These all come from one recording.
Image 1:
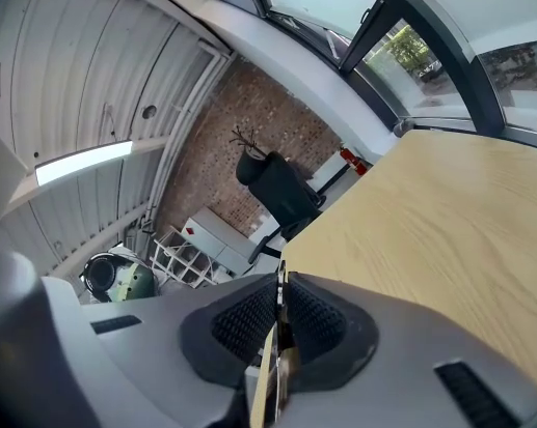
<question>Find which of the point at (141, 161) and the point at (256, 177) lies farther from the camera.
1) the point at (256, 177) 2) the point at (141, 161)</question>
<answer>2</answer>
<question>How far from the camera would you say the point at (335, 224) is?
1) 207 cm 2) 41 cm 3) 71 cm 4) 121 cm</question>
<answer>2</answer>
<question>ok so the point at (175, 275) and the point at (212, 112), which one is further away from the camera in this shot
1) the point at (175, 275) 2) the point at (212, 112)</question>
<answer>1</answer>
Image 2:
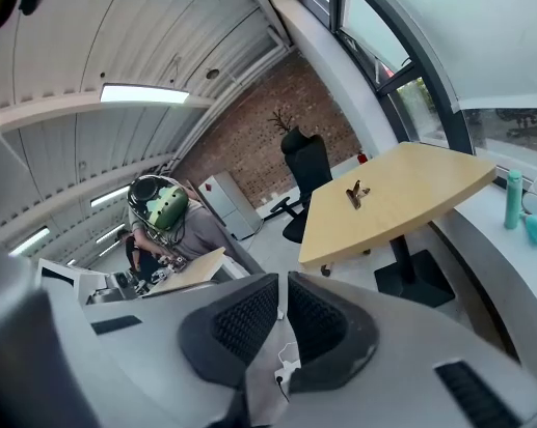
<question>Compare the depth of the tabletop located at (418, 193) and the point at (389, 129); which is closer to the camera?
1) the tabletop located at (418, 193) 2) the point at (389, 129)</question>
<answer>1</answer>
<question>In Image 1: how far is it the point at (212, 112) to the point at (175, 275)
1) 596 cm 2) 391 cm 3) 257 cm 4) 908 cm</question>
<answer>2</answer>
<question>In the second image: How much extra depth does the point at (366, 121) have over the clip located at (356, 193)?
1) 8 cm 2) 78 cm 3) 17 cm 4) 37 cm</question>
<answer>2</answer>
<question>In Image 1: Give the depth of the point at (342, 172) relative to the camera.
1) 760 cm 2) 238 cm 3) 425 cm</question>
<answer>2</answer>
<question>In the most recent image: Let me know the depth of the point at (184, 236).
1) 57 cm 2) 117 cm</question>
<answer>2</answer>
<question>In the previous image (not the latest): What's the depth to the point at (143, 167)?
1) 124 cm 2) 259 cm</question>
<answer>2</answer>
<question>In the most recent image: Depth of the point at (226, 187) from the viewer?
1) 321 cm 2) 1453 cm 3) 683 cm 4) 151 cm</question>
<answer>1</answer>
